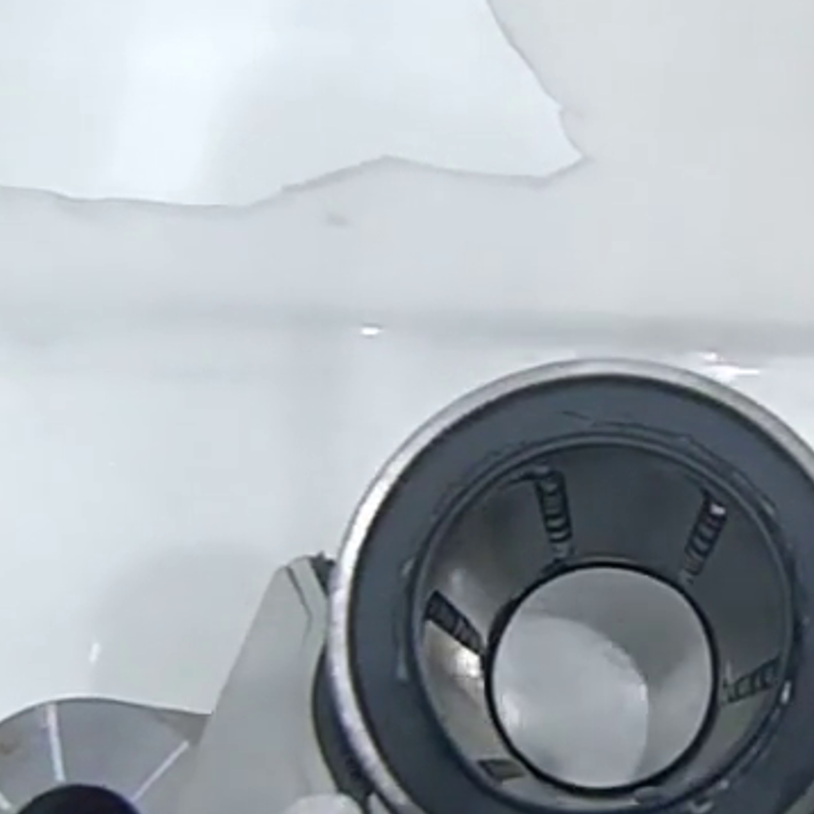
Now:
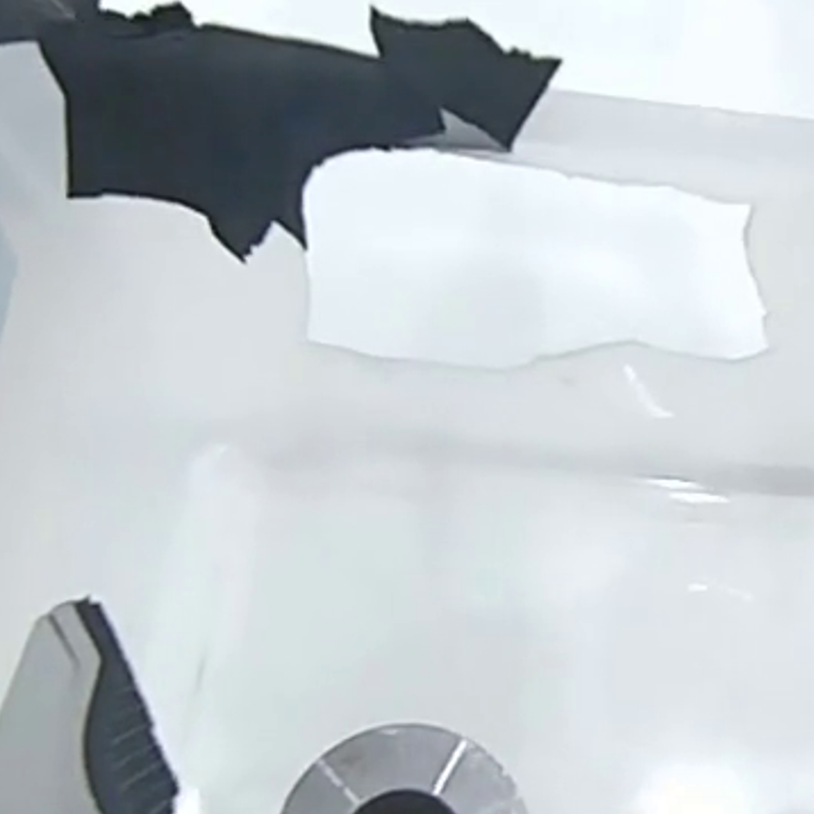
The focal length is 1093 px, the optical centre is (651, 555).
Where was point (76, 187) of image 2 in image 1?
out of view
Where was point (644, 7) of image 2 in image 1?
out of view
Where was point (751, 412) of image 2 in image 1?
[594, 248]
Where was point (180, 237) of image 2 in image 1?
out of view
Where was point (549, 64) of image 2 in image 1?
out of view
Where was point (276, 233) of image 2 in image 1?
out of view
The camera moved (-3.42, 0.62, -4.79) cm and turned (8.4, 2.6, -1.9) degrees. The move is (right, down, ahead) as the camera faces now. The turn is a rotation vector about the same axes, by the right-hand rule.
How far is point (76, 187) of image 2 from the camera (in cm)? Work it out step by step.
Match in image 1: out of view, so can't triangulate
Estimated depth ≈ 15.8 cm
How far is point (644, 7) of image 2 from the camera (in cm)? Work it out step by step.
Match in image 1: out of view, so can't triangulate
Estimated depth ≈ 28.2 cm
